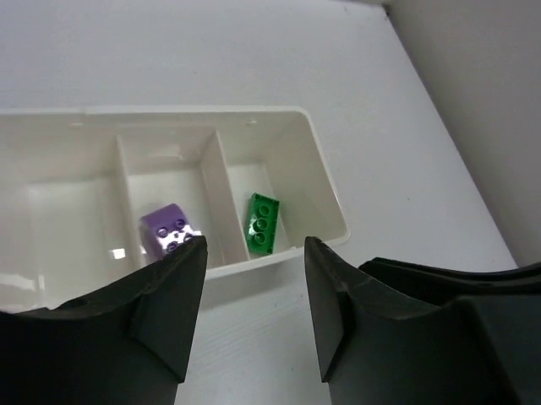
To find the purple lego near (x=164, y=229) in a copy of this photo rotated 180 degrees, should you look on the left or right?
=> Right.
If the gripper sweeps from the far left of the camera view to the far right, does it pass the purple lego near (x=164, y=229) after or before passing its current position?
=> Before.
